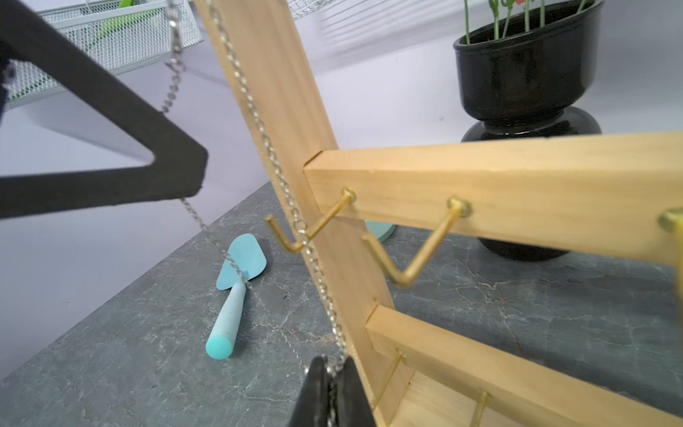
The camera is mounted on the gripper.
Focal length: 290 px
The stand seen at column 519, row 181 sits 0.073 metres from the camera.
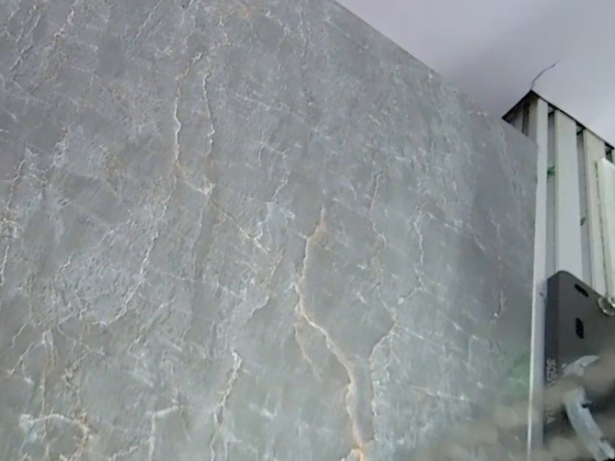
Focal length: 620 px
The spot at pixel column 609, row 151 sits 0.663 metres from the camera.
